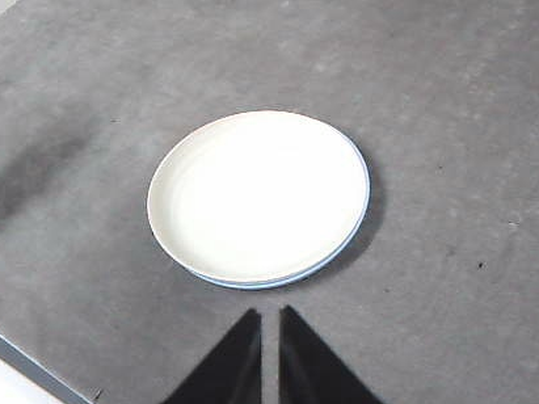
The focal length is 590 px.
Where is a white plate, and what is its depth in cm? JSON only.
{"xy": [259, 197], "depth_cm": 56.4}
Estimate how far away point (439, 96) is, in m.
0.604
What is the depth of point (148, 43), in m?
0.757
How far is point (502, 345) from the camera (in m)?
0.443
